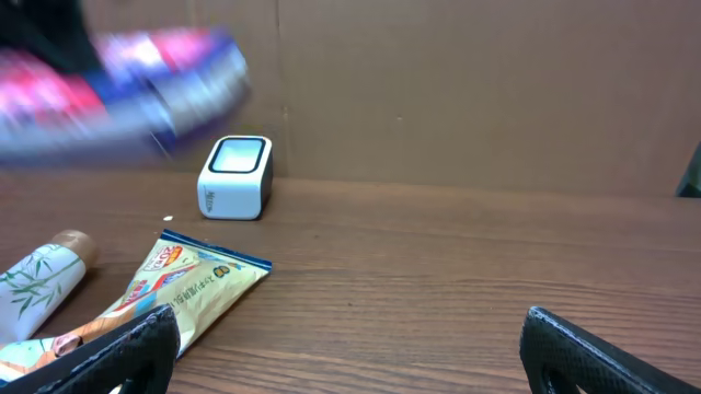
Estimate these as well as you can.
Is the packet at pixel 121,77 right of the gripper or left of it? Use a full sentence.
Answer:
To reach the packet at pixel 121,77, the hand has to go left.
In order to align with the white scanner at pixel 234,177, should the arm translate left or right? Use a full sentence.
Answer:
To reach the white scanner at pixel 234,177, the hand has to go left.
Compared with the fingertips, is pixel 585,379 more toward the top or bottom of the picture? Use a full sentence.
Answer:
Pixel 585,379 is nearer the bottom of the picture than the fingertips.
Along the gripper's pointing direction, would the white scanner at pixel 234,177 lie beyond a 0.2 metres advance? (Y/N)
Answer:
Y
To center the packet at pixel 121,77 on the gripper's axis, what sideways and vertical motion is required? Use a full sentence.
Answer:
The gripper should go 14.9 centimetres to the left and 4.6 centimetres up.
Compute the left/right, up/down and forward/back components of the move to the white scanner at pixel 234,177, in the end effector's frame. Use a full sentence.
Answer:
You'd move 15.9 centimetres to the left, 11.1 centimetres down and 38.6 centimetres forward.
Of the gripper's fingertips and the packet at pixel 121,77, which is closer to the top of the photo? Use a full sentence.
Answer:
The packet at pixel 121,77 is nearer the top of the photo than the gripper's fingertips.
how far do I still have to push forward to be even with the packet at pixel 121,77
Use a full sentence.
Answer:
For the fingertips to be even with the packet at pixel 121,77, the arm must advance 16.8 centimetres.
